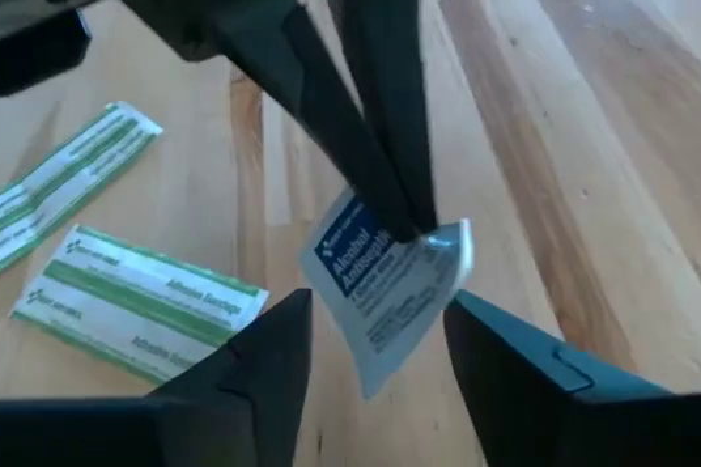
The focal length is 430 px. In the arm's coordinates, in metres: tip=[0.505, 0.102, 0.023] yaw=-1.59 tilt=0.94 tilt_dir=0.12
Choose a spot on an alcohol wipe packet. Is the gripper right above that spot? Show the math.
Alcohol wipe packet: at (386, 287)
Where the gripper would land: (385, 304)
Error right in the picture ≈ 0.002 m
Error up in the picture ≈ 0.001 m
Picture right, in the arm's axes = (cos(yaw), sin(yaw)) = (cos(-1.59), sin(-1.59)) = (-0.019, -1.000)
Picture up, in the arm's axes = (-sin(yaw), cos(yaw)) = (1.000, -0.019)
Move = error right × picture right + error up × picture up = 0.002 × (-0.019, -1.000) + 0.001 × (1.000, -0.019) = (0.001, -0.002) m
Target = tip + move = (0.505, 0.102) + (0.001, -0.002) = (0.506, 0.100) m
Distance to move = √(0.001² + (-0.002)²) = 0.002 m
Lined up (within 0.02 m)? 0.002 < 0.02, so yes
